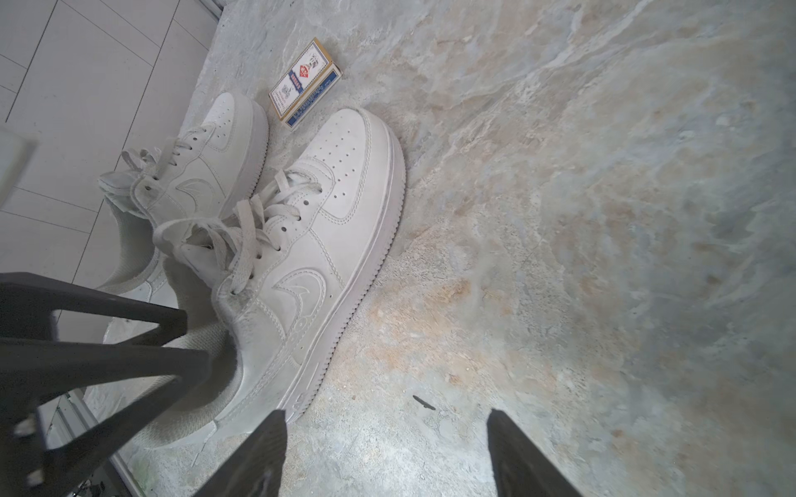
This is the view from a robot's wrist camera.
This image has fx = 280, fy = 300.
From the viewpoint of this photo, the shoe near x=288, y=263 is 23 cm away.
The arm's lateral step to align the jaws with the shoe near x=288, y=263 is 8 cm left.
